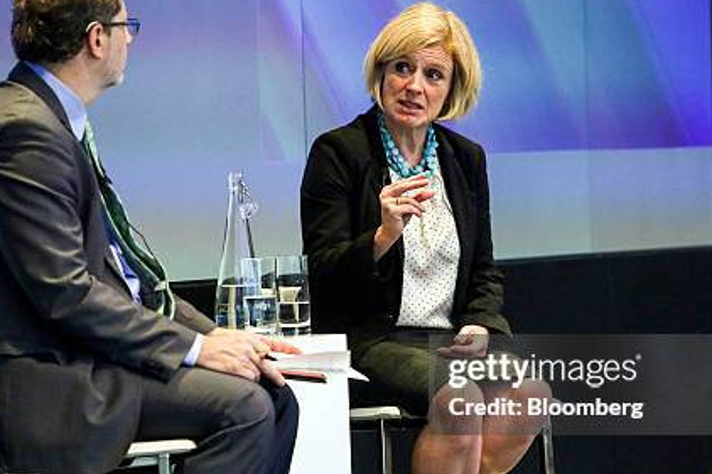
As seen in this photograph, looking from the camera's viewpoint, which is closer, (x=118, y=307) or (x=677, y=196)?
(x=118, y=307)

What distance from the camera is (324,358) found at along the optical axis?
709 cm

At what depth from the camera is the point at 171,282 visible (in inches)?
352

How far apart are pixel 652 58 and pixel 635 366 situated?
3.72 m

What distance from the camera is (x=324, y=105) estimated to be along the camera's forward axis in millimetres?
9706

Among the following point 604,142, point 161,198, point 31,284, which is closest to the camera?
point 31,284

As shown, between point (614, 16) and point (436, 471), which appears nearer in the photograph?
point (436, 471)

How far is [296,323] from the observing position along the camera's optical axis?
307 inches

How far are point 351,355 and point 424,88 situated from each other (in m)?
0.64

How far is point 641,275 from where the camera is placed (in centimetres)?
1073

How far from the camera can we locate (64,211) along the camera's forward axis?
6467 mm

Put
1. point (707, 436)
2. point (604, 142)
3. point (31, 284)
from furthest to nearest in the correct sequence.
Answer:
1. point (604, 142)
2. point (707, 436)
3. point (31, 284)

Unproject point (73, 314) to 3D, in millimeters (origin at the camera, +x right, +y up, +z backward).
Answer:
(-500, -137, -6434)

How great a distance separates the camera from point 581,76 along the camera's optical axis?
10.7 metres

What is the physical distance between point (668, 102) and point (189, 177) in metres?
2.47

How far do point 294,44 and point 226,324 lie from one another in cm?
175

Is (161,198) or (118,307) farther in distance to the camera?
(161,198)

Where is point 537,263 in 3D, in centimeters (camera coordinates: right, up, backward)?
(51, -8, -1028)

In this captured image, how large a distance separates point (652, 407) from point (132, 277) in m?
1.18

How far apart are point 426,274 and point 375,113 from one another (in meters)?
0.44

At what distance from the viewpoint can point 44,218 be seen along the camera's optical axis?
638 centimetres

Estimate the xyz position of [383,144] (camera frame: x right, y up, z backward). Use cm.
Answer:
(6, 21, -840)

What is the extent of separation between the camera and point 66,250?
253 inches
